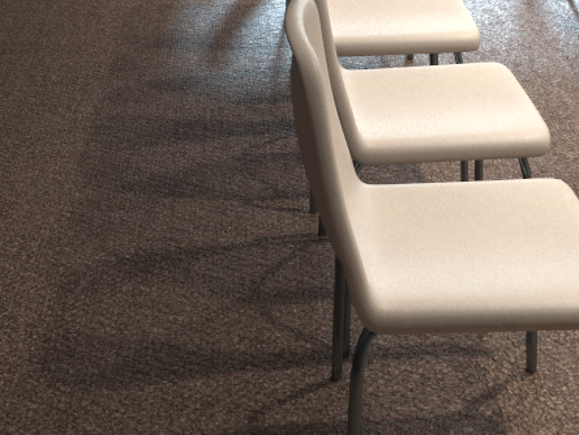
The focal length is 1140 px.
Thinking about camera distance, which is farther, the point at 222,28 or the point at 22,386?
the point at 222,28

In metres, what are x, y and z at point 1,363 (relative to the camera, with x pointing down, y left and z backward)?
(0.30, 0.62, -2.63)

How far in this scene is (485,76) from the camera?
107 inches

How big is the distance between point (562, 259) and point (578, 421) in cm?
49

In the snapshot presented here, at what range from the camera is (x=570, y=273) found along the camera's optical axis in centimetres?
198

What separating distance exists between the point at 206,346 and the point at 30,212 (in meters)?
0.81

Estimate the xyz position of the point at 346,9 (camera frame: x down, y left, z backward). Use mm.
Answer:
(-581, -160, -3215)

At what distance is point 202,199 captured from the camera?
3.23m

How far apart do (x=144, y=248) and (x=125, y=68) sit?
1.25 m

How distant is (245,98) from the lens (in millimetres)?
3827

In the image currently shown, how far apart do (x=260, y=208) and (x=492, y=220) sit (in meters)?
1.12

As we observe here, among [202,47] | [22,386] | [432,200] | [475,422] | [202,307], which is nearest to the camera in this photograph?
[432,200]

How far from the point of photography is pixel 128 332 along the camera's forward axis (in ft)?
8.89

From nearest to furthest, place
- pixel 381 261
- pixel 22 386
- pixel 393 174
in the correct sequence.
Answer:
pixel 381 261, pixel 22 386, pixel 393 174

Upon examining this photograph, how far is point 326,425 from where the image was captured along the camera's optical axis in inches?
95.0

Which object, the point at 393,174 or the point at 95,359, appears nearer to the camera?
the point at 95,359

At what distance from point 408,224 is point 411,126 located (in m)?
0.42

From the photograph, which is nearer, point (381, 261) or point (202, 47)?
point (381, 261)

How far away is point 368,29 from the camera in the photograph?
3.06 metres

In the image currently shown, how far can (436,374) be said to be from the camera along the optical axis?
2537 mm

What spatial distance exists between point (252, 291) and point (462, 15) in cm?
97

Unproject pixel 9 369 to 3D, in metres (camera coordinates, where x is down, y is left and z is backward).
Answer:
(0.31, 0.60, -2.61)

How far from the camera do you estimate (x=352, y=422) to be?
1.96 metres
